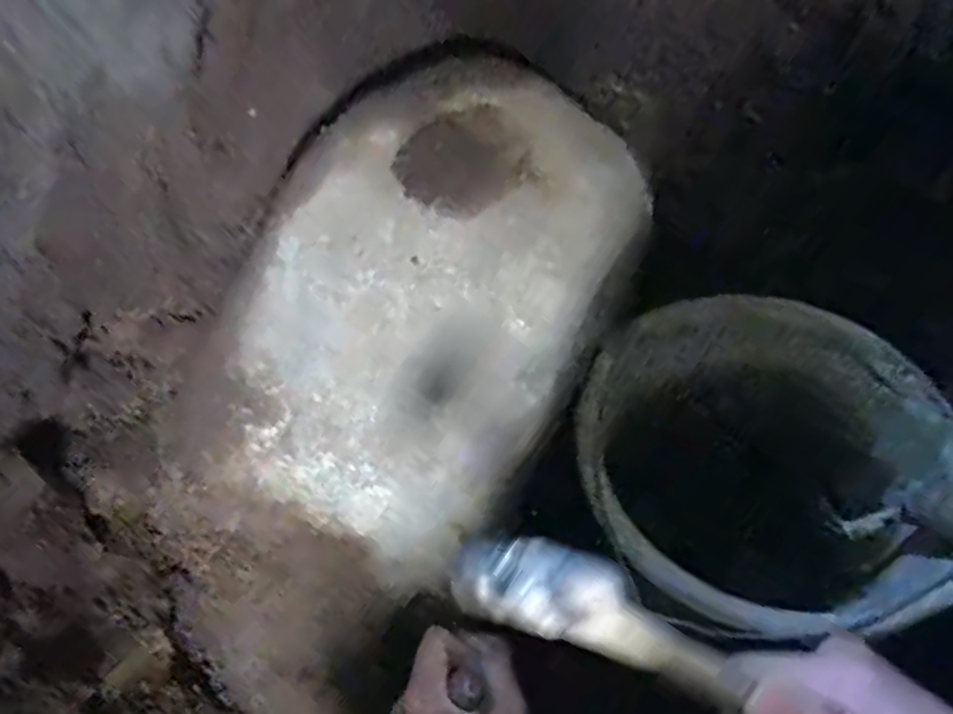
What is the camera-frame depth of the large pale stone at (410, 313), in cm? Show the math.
Edge pixels: (543, 76), (306, 509)
Actual size across the view ≈ 31.0 cm
Apparent size = sqrt((543 - 306)^2 + (509 - 76)^2) = 494 px
Focal length ≈ 760 px
Depth = focal length * actual size / apparent size = 760 * 31.0 / 494 = 47.7 cm
